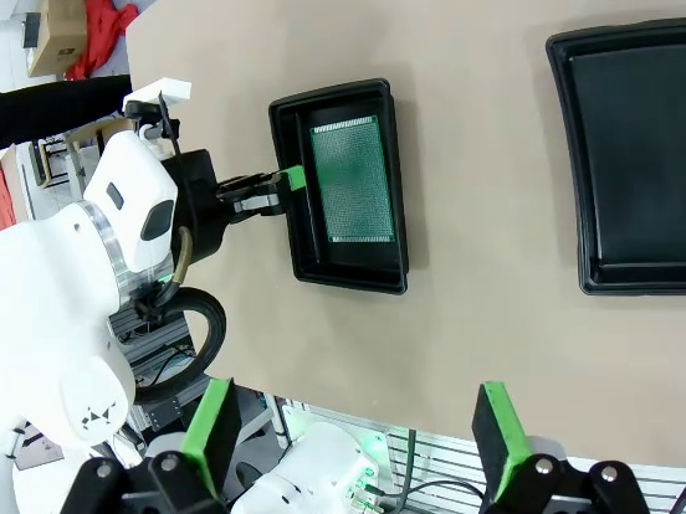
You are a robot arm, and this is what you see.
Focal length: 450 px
Of the pair the point at <179, 170> and the point at <18, 219>, the one farther out is the point at <18, 219>.
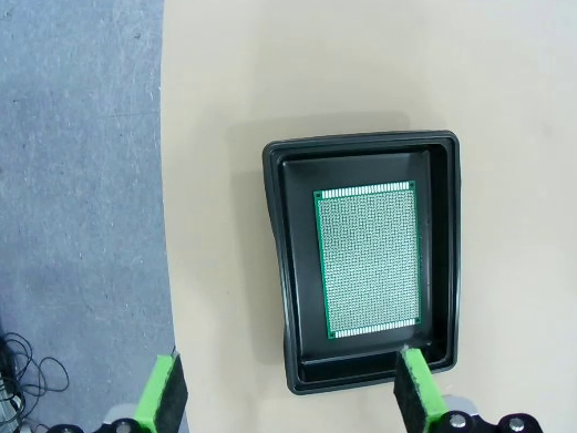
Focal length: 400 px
Of the pair the point at <98, 17> and the point at <224, 346>, the one farther out is the point at <98, 17>.
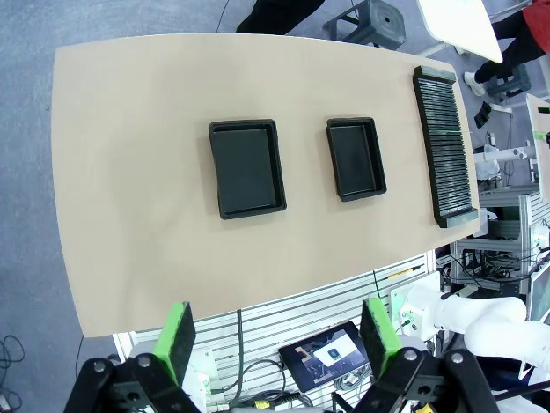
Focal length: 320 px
Of the pair the point at <478, 75> and the point at <502, 226>, the one farther out is the point at <478, 75>.
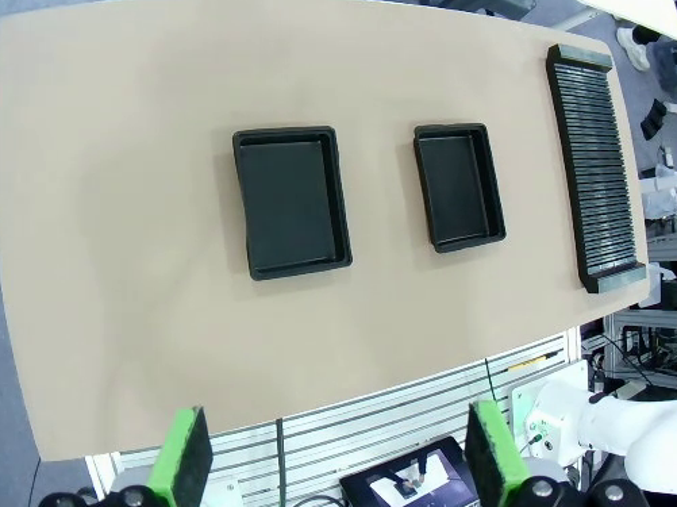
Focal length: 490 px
Of the pair the point at <620, 0> and the point at <231, 395>, the one farther out is the point at <620, 0>.
